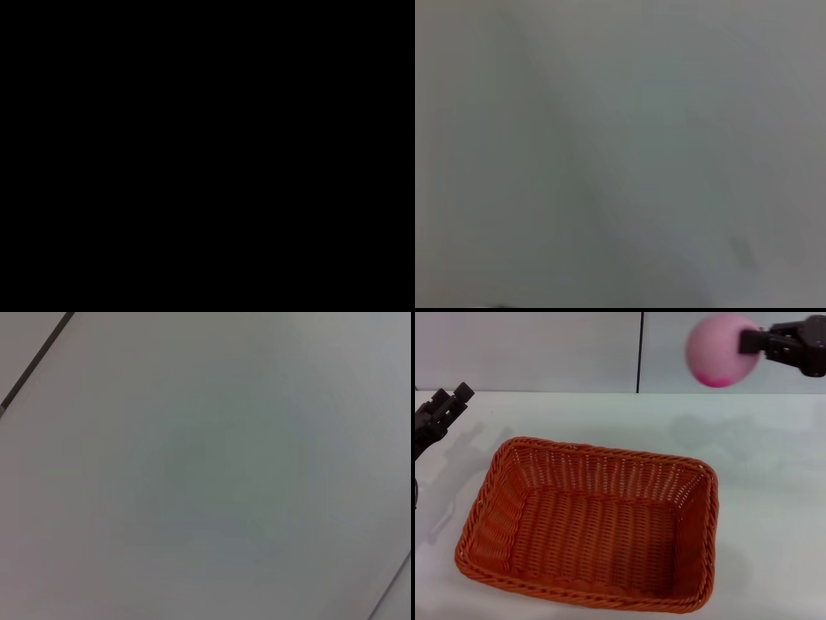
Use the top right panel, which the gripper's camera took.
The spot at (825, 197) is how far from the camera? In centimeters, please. around 50.3 cm
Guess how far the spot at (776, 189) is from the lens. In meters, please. around 0.553 m
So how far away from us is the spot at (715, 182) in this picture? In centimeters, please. around 62.7 cm
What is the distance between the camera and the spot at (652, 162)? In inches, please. around 27.9 in
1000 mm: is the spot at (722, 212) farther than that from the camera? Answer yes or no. no
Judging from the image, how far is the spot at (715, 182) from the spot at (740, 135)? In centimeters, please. around 8.3 cm
